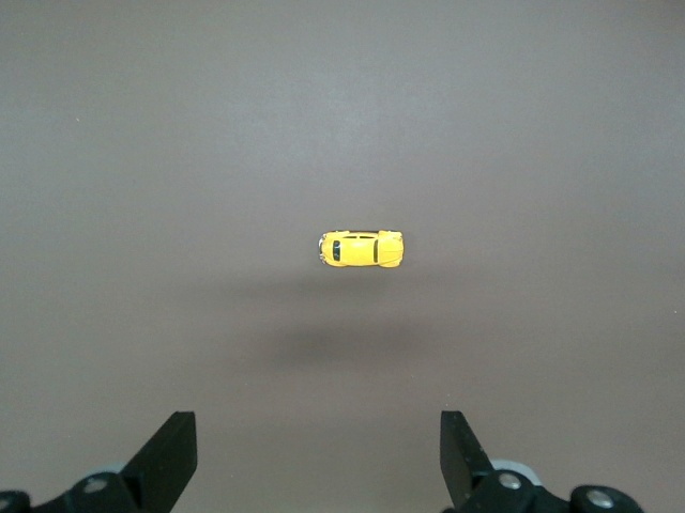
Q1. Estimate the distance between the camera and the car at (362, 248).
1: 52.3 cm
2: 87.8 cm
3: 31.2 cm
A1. 1

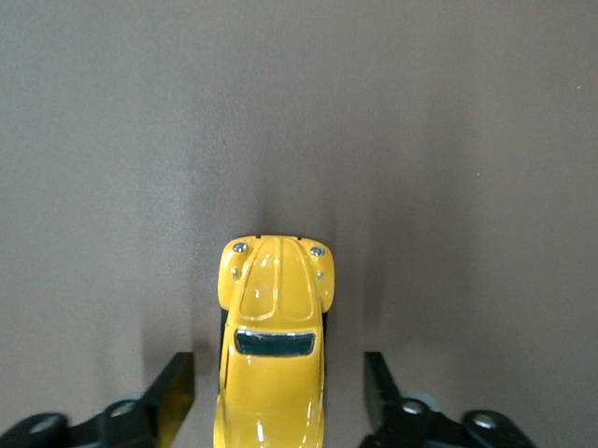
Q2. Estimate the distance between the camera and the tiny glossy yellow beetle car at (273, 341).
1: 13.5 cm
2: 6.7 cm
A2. 1

